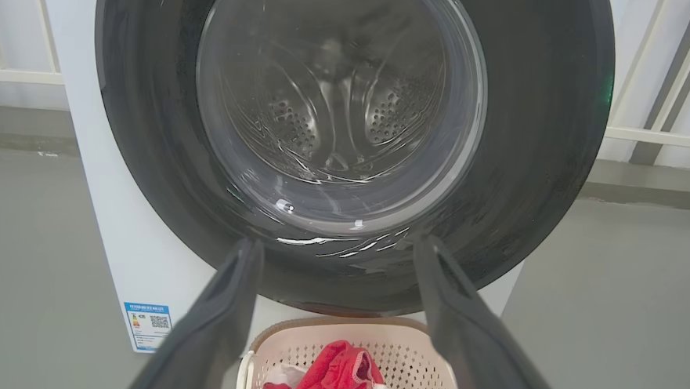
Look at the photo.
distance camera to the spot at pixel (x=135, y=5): 14 in
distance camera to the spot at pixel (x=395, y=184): 20 in
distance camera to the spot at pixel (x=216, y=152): 19 in
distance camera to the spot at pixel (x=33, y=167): 47 in
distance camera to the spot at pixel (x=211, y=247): 19 in
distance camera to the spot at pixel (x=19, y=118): 53 in
